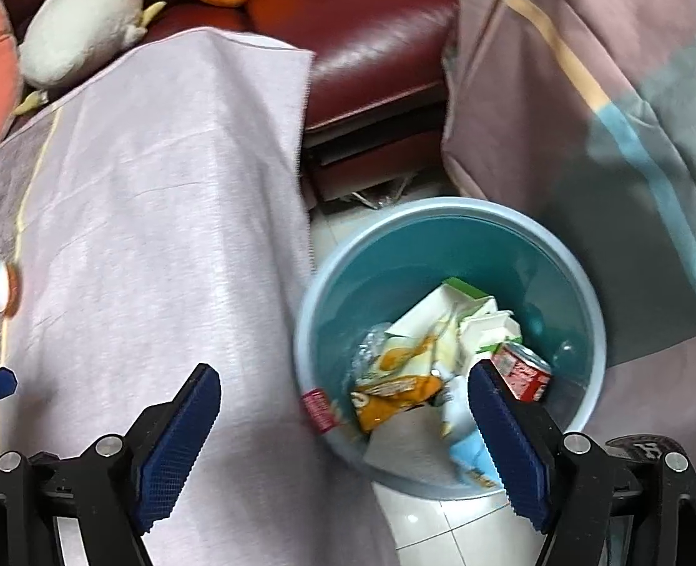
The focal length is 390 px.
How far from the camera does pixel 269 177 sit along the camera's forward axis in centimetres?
35.7

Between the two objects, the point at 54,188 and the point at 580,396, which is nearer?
the point at 580,396

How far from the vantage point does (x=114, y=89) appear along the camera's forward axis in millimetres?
371

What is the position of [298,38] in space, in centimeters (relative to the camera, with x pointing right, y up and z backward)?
(-7.1, 35.3, -47.2)

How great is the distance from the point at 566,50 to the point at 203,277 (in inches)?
11.49

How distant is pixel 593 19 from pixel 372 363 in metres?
0.345

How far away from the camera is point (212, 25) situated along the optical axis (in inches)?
22.00

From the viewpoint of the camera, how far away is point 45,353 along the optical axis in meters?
0.235

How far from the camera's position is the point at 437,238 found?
33.7 centimetres

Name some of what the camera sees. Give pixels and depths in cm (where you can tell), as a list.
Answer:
- dark red sofa [369, 8]: 47.2 cm
- red can [521, 368]: 29.3 cm
- blue trash bin [580, 303]: 25.7 cm
- cloth-covered table [175, 214]: 26.3 cm
- plaid cloth [662, 84]

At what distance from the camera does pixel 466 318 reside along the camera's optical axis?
34.2cm

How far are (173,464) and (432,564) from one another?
65.4 cm

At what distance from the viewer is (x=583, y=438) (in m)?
0.071

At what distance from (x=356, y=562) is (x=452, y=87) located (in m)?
0.515

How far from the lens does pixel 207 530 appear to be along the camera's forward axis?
174 millimetres

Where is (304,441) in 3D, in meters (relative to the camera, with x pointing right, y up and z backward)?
(-0.027, -0.100, -0.226)

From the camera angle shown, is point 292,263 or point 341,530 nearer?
point 341,530

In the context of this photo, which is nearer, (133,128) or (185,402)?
(185,402)
